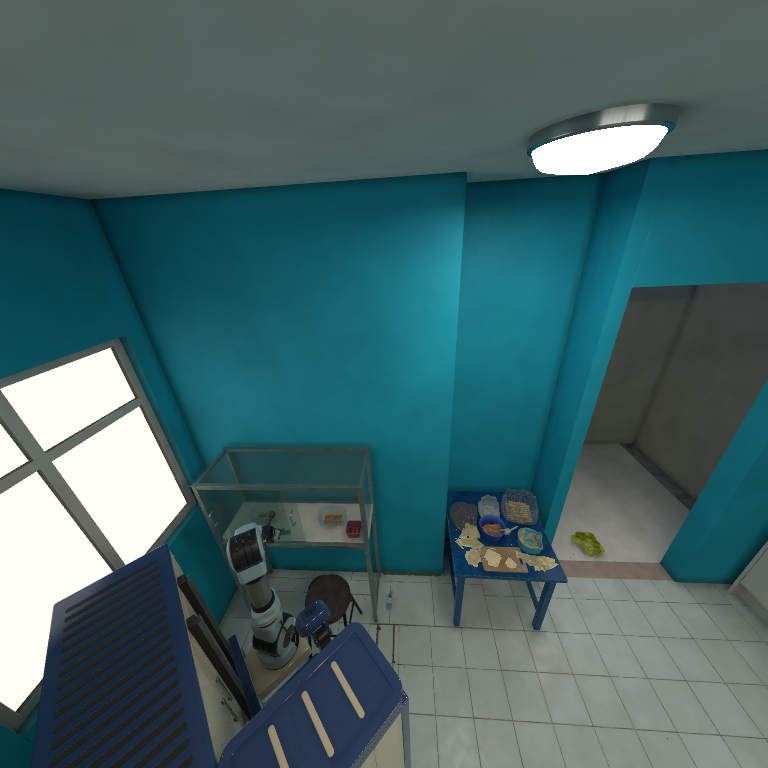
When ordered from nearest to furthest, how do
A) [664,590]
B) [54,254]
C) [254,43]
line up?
1. [254,43]
2. [54,254]
3. [664,590]

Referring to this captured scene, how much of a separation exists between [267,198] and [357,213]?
0.366 m

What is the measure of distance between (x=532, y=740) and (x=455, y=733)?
0.380 meters

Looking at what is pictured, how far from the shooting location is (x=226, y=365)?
59.97 inches

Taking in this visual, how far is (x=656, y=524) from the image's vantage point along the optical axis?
8.136 ft

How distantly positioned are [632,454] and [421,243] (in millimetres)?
3590

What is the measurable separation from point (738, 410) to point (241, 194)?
145.90 inches

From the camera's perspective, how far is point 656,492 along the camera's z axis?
2.775 metres

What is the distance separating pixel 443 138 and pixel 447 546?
7.899 feet

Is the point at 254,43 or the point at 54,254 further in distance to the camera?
the point at 54,254

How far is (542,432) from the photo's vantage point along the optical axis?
6.231 ft

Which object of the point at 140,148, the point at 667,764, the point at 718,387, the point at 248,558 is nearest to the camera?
the point at 140,148

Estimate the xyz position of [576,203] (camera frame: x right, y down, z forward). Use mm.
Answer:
(883, -828, 1338)

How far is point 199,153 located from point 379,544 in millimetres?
2238

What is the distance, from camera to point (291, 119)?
21.75 inches

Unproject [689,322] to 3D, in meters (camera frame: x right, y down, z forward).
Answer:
(2.831, -0.570, 2.704)

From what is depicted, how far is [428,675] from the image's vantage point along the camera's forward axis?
5.579ft

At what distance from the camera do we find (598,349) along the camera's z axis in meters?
1.363

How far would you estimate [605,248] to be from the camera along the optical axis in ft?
4.226

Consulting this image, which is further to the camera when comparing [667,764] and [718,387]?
[718,387]

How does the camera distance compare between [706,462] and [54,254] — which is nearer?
[54,254]

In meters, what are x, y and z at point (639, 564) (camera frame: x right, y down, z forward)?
(1.921, 1.357, 2.194)

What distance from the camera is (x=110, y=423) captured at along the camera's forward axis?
1322 millimetres
